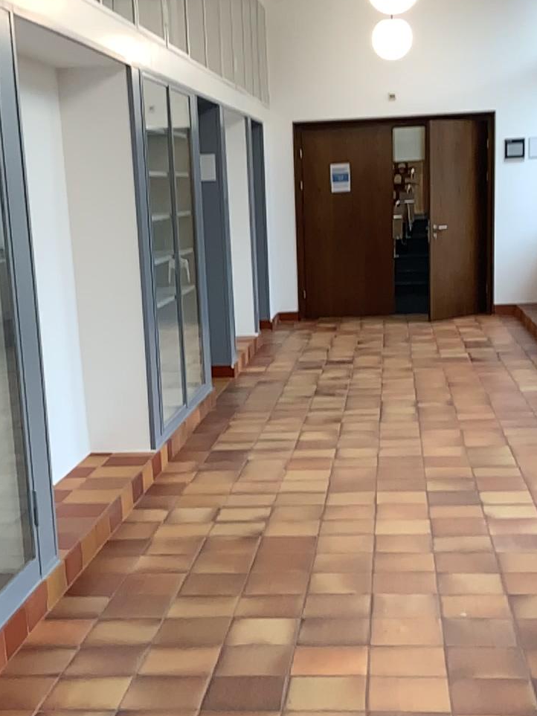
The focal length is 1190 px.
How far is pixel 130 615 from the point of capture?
4.25m

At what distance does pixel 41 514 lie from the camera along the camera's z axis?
4.46 m

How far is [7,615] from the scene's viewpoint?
13.3 ft

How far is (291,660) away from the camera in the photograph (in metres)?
3.79

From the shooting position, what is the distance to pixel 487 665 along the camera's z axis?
145 inches
